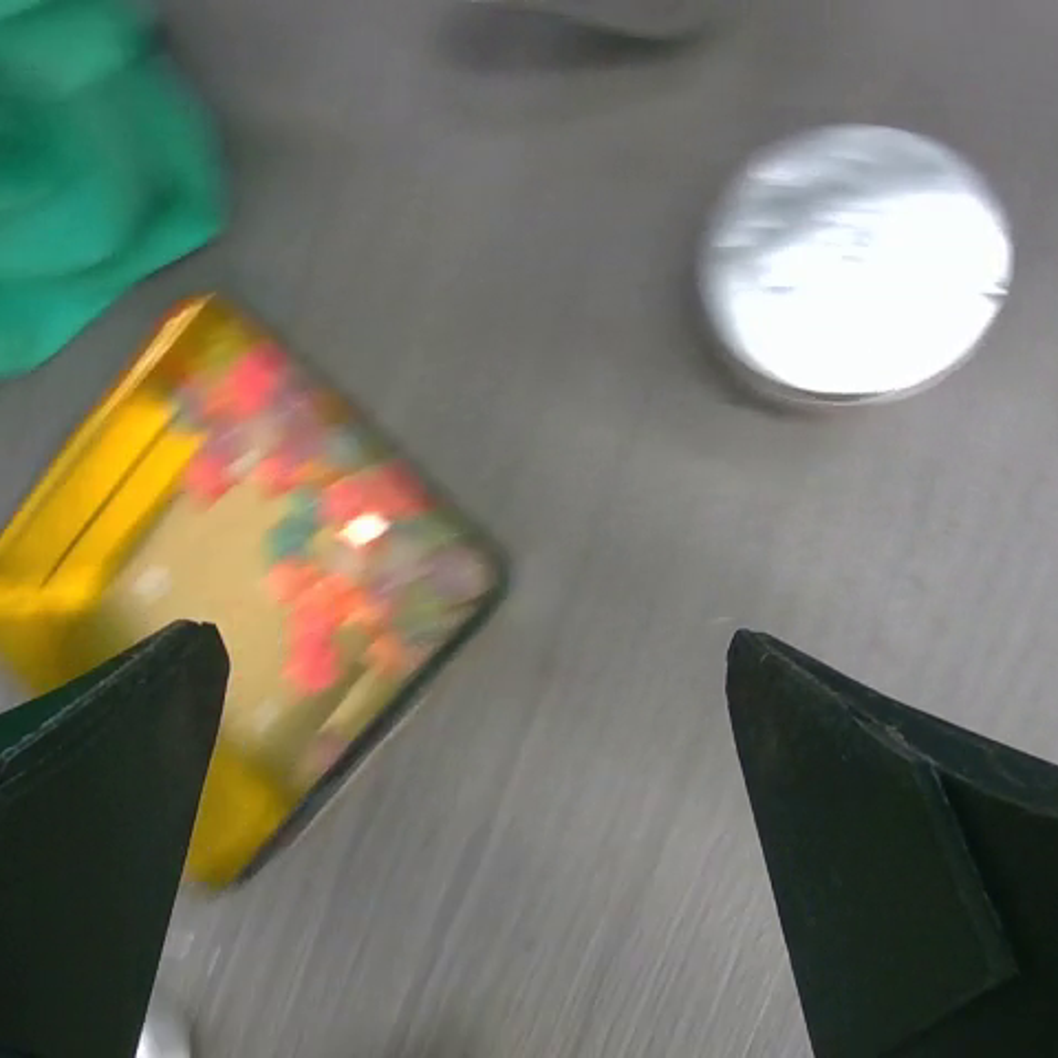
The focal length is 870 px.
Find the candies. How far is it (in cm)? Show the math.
Location: (316, 532)
Edge pixels: (251, 347), (406, 676)
Apparent size = sqrt((406 - 251)^2 + (676 - 347)^2) = 364 px
Physical size: about 15.1 cm
Distance from the camera = focal length * physical size / apparent size = 870 * 15.1 / 364 = 36.1 cm
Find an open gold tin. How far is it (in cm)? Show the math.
Location: (250, 554)
Edge pixels: (60, 450), (380, 741)
Apparent size = sqrt((380 - 60)^2 + (741 - 450)^2) = 433 px
Physical size: about 17.8 cm
Distance from the camera = focal length * physical size / apparent size = 870 * 17.8 / 433 = 35.8 cm
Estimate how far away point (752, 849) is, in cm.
32.7
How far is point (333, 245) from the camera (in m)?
0.373
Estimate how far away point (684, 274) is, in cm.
33.7
